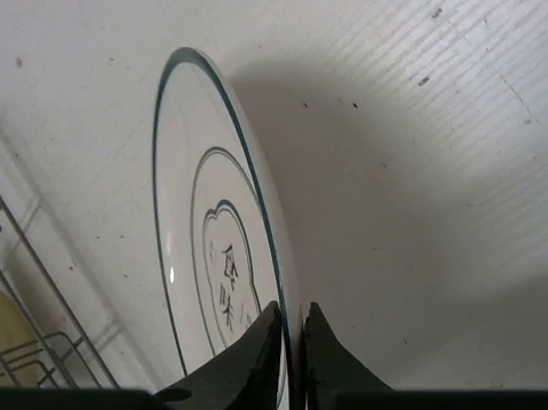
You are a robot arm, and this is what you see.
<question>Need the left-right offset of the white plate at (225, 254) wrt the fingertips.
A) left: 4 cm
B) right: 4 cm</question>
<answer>A</answer>
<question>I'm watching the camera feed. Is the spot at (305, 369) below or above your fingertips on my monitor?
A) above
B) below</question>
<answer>B</answer>
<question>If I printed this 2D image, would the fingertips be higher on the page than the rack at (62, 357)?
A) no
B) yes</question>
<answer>B</answer>
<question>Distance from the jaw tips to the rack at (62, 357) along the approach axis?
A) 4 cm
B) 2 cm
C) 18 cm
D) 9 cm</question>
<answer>D</answer>
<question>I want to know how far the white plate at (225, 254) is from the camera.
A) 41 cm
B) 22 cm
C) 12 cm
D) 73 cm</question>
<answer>B</answer>
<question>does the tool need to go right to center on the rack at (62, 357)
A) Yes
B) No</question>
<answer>B</answer>
